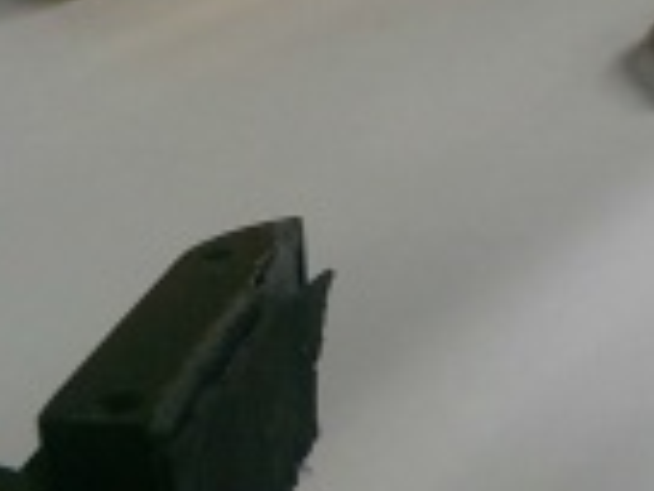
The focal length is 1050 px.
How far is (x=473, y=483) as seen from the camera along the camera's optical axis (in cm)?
19.1

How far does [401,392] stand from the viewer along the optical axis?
0.202 m

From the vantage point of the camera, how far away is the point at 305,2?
0.859 feet

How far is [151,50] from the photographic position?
0.251 metres

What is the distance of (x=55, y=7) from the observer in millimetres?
258

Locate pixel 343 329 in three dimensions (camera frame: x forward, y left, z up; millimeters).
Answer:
(209, -4, -16)

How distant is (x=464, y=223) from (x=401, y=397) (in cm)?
4.4

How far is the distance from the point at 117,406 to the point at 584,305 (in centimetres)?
15.3

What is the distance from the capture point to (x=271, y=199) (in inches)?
8.94

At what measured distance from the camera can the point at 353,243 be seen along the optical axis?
8.71 inches

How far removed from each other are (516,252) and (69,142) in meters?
0.097

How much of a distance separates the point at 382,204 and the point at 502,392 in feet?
0.165

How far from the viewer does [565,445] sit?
0.638ft

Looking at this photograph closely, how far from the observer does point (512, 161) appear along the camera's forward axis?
0.235 m

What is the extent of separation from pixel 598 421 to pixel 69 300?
0.104 metres

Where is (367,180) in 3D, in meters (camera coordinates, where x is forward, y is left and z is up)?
(0.230, -0.010, 0.014)

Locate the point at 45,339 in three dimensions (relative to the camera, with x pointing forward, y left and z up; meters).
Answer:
(0.208, 0.050, -0.017)
